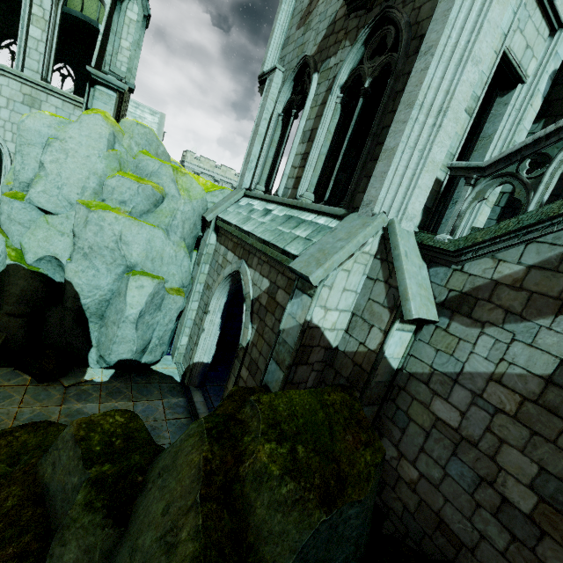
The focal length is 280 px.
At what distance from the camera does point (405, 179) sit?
4953mm

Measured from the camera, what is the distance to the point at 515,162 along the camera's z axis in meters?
4.20

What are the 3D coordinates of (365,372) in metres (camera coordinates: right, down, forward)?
(1.50, 1.63, 5.03)

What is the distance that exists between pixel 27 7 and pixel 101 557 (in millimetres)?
18005

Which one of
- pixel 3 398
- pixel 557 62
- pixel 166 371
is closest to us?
pixel 557 62

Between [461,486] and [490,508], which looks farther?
[461,486]

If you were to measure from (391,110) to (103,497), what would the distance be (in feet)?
25.4

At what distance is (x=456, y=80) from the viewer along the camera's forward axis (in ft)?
15.1

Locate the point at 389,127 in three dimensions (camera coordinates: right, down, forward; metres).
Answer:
(2.14, -3.05, 5.59)

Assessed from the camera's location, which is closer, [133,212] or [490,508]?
[490,508]

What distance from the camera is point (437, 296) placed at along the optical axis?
4.90 metres

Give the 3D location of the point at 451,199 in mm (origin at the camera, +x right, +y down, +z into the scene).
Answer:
(4027, -1946, 6660)

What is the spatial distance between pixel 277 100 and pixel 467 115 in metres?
6.63

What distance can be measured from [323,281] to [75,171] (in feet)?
30.2

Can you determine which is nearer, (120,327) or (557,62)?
(557,62)

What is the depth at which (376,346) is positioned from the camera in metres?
4.93

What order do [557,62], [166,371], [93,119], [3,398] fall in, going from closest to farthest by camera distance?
1. [557,62]
2. [3,398]
3. [93,119]
4. [166,371]

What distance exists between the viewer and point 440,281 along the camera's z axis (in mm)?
4914

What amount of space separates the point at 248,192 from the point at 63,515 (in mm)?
9267

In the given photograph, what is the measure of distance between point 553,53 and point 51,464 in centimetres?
1150

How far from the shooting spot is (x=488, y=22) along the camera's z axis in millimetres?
4406

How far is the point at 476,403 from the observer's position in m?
4.18

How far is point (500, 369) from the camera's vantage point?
13.1 feet
